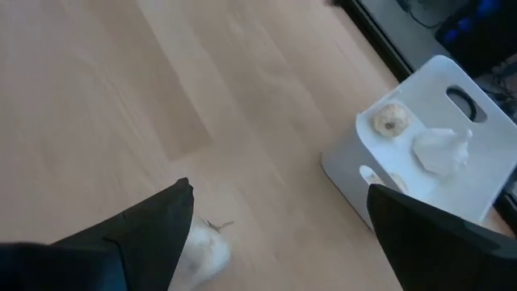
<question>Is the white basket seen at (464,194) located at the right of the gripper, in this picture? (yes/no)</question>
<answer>yes</answer>
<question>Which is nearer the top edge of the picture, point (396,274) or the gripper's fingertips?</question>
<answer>the gripper's fingertips</answer>
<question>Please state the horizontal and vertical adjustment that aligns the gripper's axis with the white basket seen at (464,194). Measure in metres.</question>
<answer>right by 0.207, down by 0.088</answer>
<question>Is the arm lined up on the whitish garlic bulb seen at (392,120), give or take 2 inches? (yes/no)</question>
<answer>no</answer>
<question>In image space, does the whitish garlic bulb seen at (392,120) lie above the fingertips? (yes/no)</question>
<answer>yes</answer>
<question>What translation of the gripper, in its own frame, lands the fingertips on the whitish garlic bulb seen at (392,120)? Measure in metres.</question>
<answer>right by 0.142, down by 0.021, forward by 0.199</answer>
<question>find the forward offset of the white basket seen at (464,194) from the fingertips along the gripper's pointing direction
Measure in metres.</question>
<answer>0.146</answer>
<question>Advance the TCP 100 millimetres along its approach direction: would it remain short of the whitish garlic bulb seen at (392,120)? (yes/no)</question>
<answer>yes</answer>
